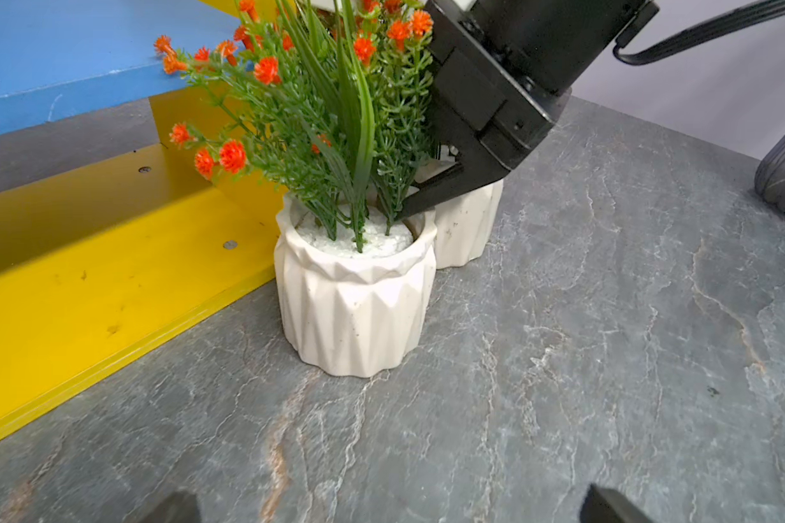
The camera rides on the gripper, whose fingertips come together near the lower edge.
In this wrist-cam shot, should you move up or down to point straight at the orange-blossomed plant seen at (325, 80)?

up

How far ahead of the fingertips, in the direction they point, is the orange-blossomed plant seen at (325, 80)? Measure in centimeters. Leave out the unit.

11.7

side-to-side offset of the orange-blossomed plant seen at (325, 80) from fingertips
Measure in centimeters. Leave out the unit. Use signs: + is right.

-2.2

